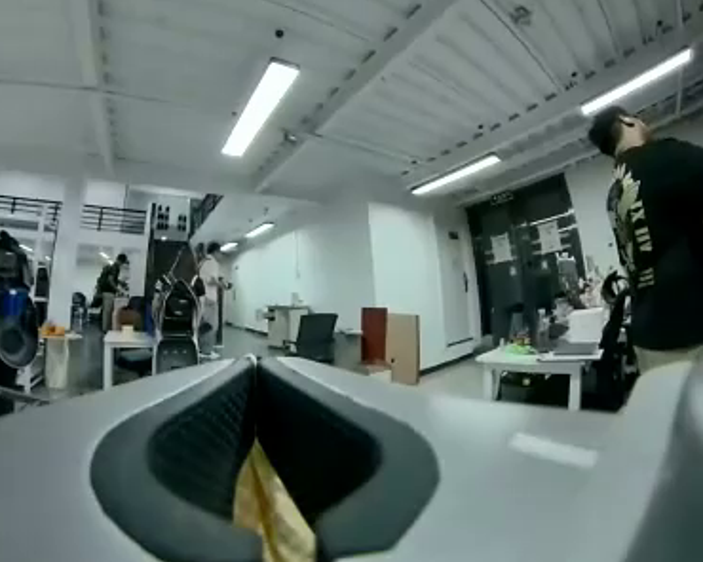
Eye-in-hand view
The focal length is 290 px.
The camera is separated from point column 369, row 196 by 3.91 meters.
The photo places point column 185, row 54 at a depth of 1.38 meters.
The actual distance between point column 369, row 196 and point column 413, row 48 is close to 2.37 meters.
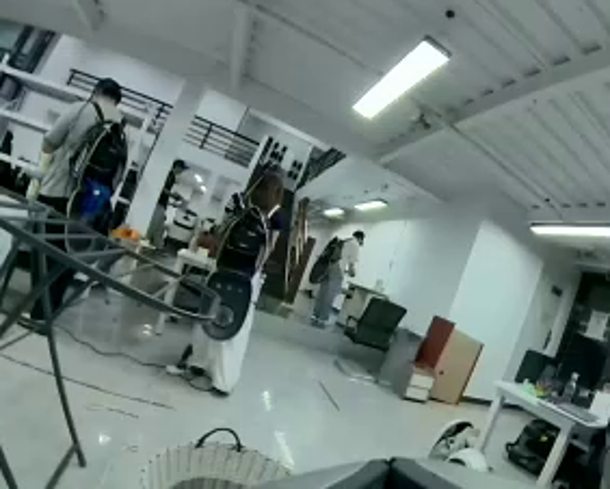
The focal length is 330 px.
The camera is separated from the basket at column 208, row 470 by 0.89 meters.
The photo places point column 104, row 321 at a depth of 2.67 meters.
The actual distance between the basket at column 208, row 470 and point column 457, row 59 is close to 2.85 meters.
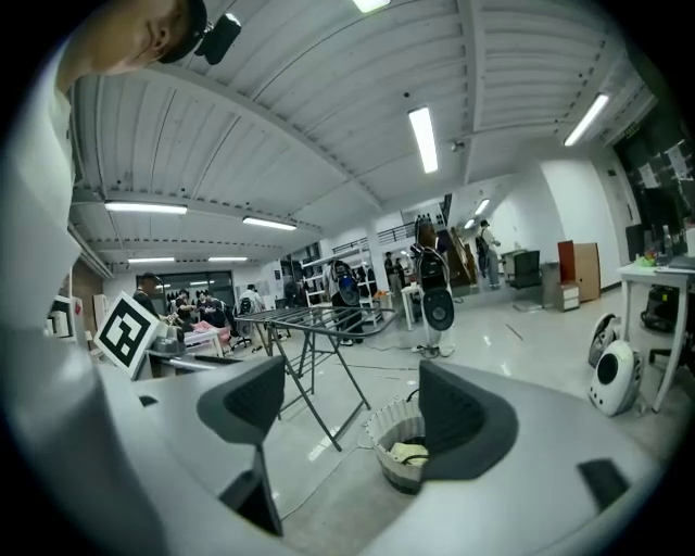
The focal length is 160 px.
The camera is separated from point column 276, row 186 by 2.40 meters.
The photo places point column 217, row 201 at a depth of 2.25 meters.
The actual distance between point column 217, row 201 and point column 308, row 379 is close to 3.20 meters.
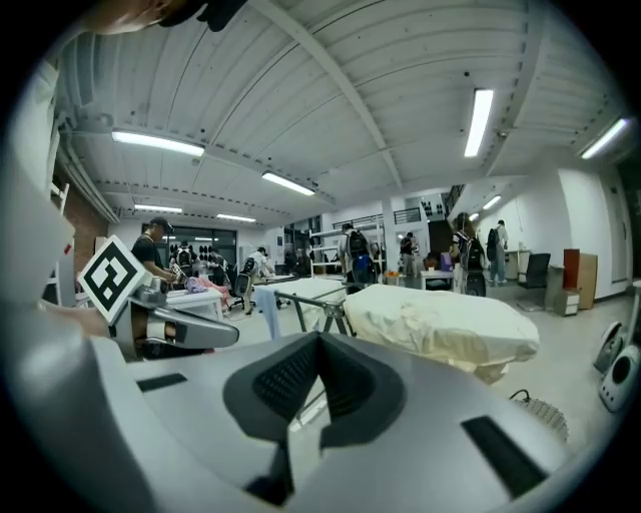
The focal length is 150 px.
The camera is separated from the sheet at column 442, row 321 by 0.34 meters.
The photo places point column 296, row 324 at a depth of 2.43 meters.
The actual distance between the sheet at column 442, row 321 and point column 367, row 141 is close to 2.64 meters.
